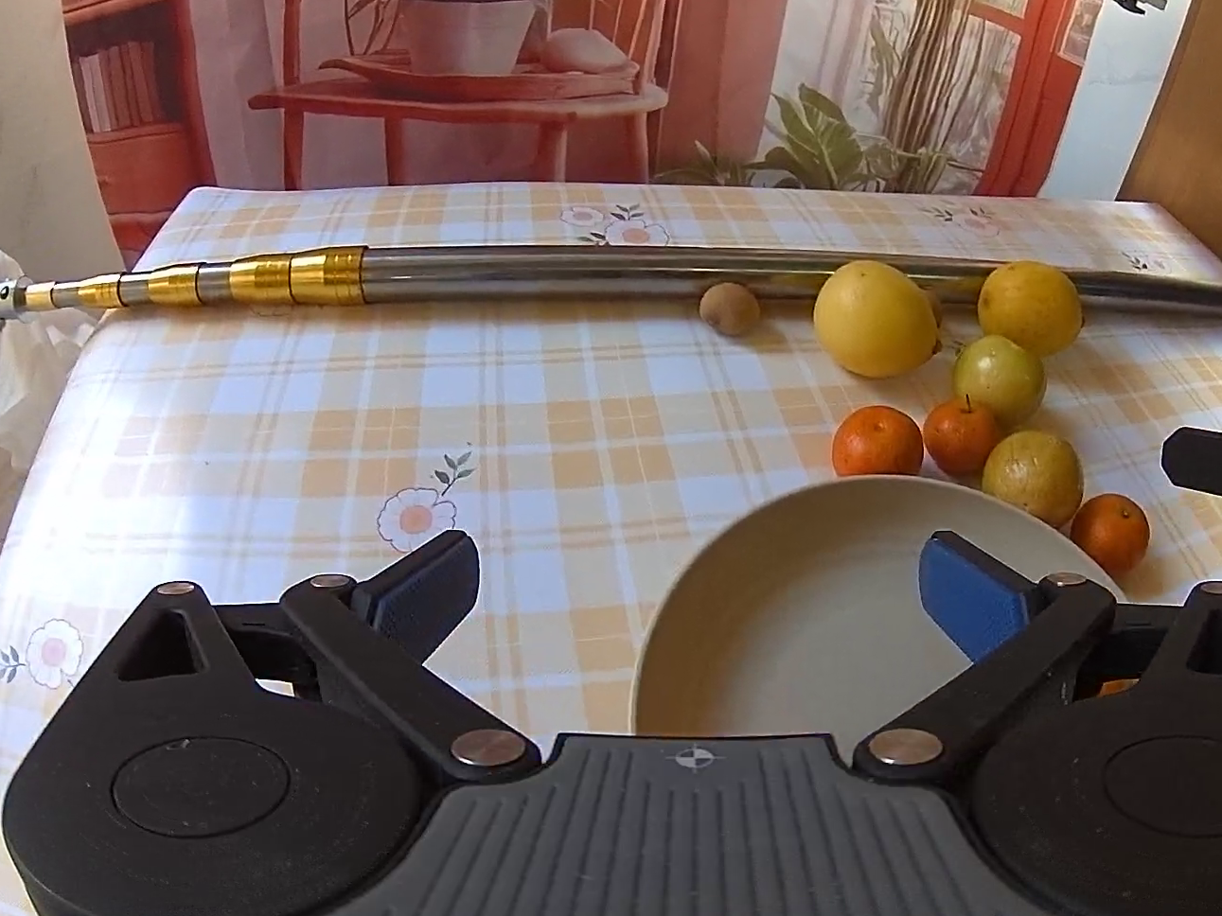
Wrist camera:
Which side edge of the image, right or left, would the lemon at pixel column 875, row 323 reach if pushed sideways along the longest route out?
left
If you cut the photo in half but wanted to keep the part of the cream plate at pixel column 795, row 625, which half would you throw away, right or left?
left
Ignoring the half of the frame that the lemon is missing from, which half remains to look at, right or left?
right
